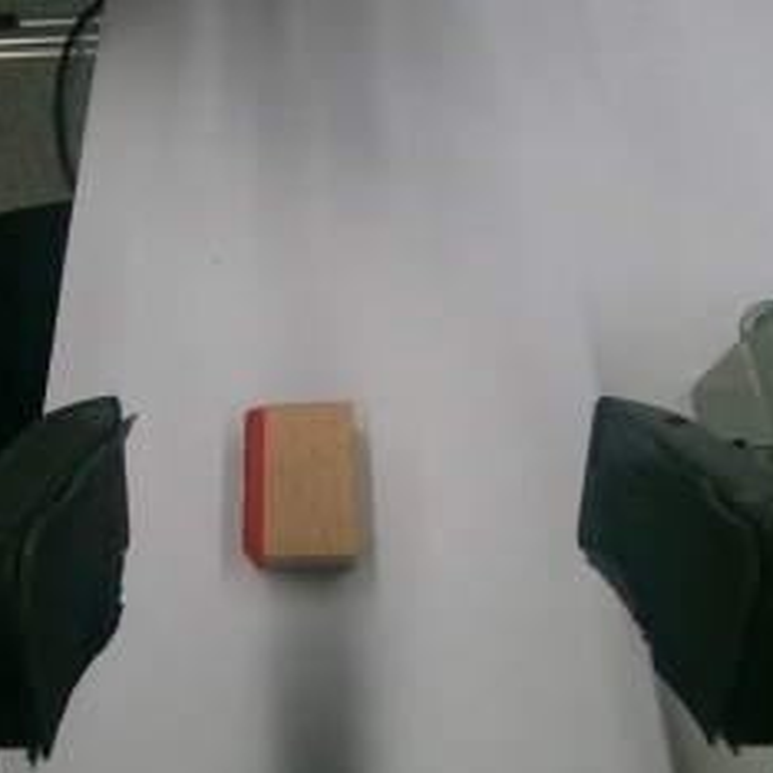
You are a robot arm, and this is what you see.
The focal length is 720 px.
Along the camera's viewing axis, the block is six inches out.
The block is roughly one inch across.
